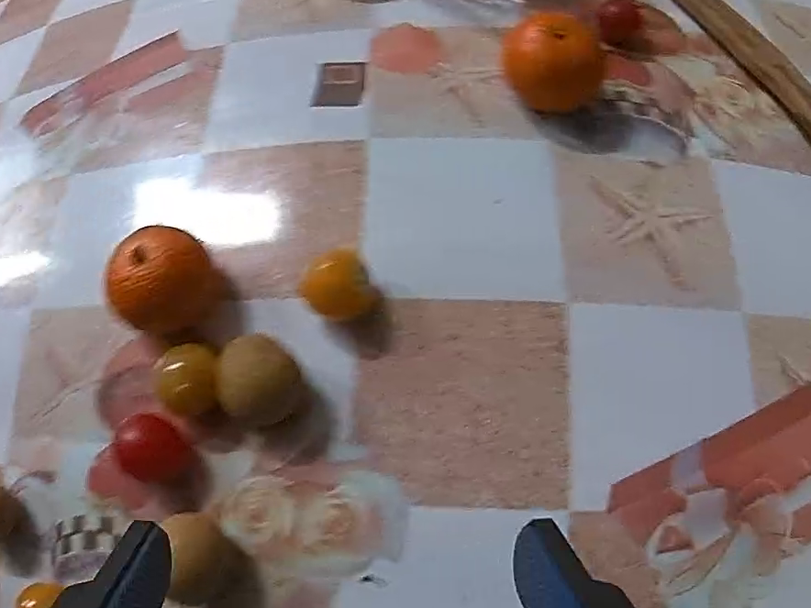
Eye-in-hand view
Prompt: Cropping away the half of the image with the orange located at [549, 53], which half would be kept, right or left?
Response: left

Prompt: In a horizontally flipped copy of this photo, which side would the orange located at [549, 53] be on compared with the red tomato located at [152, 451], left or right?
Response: left

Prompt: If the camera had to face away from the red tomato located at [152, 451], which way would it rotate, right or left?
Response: right

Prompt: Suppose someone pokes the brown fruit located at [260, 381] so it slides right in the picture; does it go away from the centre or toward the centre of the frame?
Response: toward the centre

